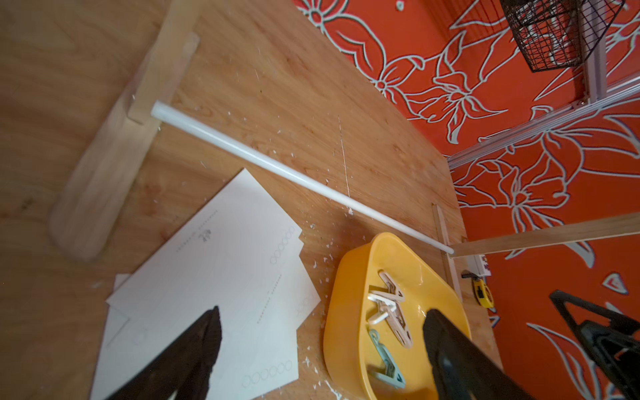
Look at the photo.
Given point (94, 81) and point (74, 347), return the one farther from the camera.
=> point (94, 81)
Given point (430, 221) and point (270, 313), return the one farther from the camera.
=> point (430, 221)
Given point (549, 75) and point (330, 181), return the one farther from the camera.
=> point (549, 75)
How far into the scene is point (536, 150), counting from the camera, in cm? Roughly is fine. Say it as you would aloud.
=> seventy centimetres
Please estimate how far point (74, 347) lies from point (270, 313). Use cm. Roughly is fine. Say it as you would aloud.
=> thirteen centimetres
